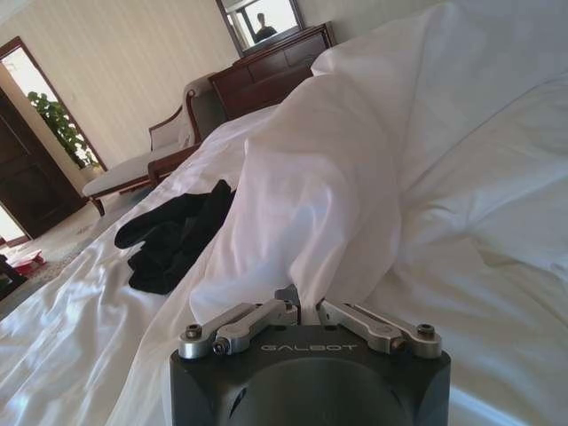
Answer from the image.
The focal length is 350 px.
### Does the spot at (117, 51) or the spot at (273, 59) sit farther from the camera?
the spot at (117, 51)

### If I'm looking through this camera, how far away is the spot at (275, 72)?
10.0ft

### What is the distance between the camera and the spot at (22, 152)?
14.6ft

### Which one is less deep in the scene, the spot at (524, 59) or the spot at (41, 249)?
the spot at (524, 59)

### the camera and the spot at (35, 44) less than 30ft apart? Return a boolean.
true

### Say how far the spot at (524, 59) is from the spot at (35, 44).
16.1ft

